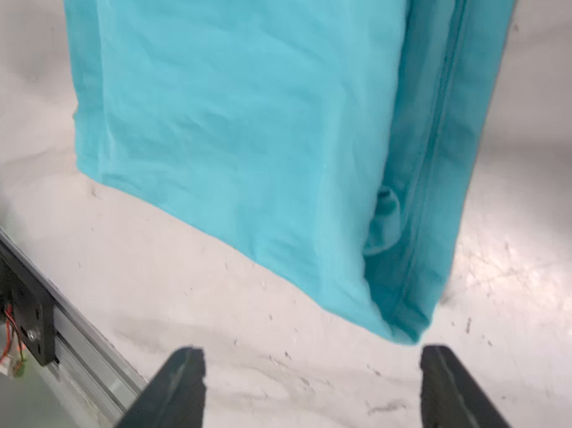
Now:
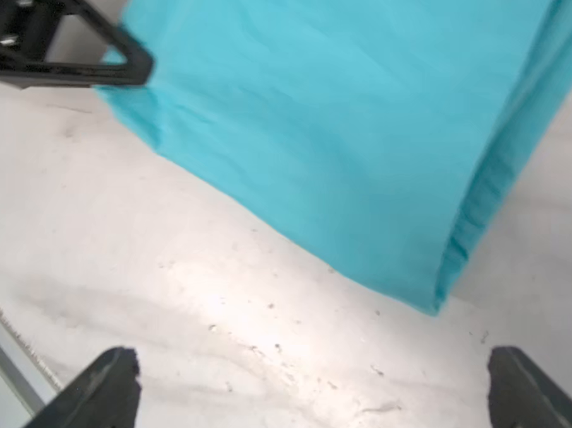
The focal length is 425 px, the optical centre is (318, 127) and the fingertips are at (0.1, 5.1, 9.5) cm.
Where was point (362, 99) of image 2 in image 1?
[287, 93]
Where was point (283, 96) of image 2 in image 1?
[215, 117]
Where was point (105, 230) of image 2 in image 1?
[142, 270]
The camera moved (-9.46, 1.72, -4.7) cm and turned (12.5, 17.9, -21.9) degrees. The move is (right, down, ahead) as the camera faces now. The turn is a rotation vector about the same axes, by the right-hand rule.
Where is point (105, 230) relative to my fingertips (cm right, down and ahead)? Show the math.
Match in image 1: (142, 270)
Lens distortion: small
Without the rotation = (142, 270) rotated by (-12.5, -17.9, 21.9) degrees = (-154, 295)
Parallax in x = -154 - 105 = -259 px
Pixels from centre = -154 - 318 = -472 px
Depth = (focal length * move right - pixels from centre * move ahead) / parallax = (425 * (-9.46) - (-472) * (-4.7)) / (-259) = (-4020.5 - 2218.4) / (-259) = -6238.9 / (-259) = 24.1 cm
Right of the camera: about -12.1 cm
Down from the camera: about 5.4 cm
Offset = (right, down, depth) - fingertips = (-12.1, 5.4, 24.1) - (0.1, 5.1, 9.5) = (-12.2, 0.3, 14.6) cm
Would the fingertips close on that exact spot? no
